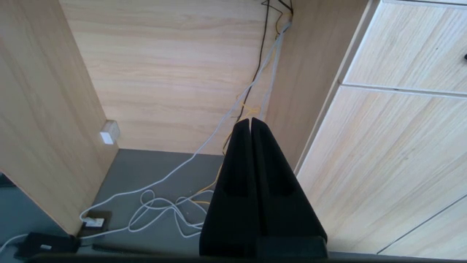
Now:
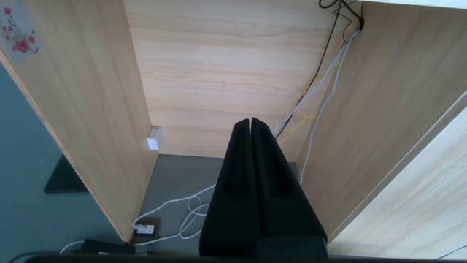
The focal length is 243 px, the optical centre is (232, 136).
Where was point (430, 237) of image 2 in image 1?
[361, 231]
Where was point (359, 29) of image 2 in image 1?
[290, 21]
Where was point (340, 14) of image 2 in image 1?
[270, 6]
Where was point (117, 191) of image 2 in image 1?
[56, 183]
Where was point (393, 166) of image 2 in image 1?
[302, 156]
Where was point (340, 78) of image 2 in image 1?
[279, 70]
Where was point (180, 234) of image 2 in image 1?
[128, 228]
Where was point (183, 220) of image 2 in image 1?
[134, 214]
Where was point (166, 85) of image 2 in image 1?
[114, 78]
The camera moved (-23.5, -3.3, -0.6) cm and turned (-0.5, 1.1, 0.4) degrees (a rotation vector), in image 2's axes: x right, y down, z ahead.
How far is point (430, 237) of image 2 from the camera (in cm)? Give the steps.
In image 1: (361, 231)
Lens distortion: small
Without the rotation = (361, 231) rotated by (0.5, -1.1, -0.4) degrees = (355, 227)
Parallax in x = 355 − 430 = -75 px
Pixels from centre = 355 − 232 = 123 px
Depth = (focal length × move right − pixels from centre × move ahead) ÷ parallax = (243 × (-23.5) − 123 × (-0.6)) ÷ (-75) = (-5710.5 − (-73.8)) ÷ (-75) = -5636.7 ÷ (-75) = 75.2 cm
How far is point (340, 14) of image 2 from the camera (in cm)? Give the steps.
In image 1: (270, 6)
Lens distortion: small
Without the rotation = (270, 6) rotated by (0.5, -1.1, -0.4) degrees = (264, 3)
Parallax in x = 264 − 340 = -76 px
Pixels from centre = 264 − 232 = 32 px
Depth = (focal length × move right − pixels from centre × move ahead) ÷ parallax = (243 × (-23.5) − 32 × (-0.6)) ÷ (-76) = (-5710.5 − (-19.2)) ÷ (-76) = -5691.3 ÷ (-76) = 74.9 cm
